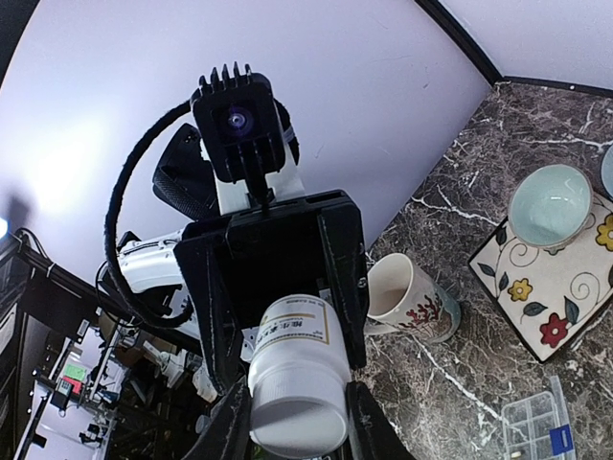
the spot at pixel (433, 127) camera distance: 26.6 in
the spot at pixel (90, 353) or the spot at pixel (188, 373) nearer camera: the spot at pixel (188, 373)
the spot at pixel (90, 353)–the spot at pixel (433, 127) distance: 149.9 in
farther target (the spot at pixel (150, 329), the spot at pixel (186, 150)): the spot at pixel (150, 329)
